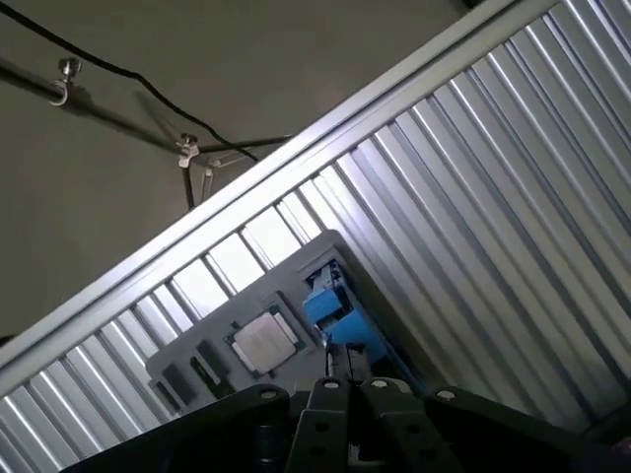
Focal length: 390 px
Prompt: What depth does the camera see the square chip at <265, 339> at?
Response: Depth: 32.0 centimeters.

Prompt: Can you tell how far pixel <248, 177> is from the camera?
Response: About 33.6 centimeters from the camera.

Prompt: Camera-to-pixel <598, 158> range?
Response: Maybe 33.4 centimeters.

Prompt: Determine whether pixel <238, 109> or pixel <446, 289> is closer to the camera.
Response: Pixel <446, 289> sits closer.

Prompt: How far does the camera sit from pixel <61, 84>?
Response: Estimated at 39.7 centimeters.

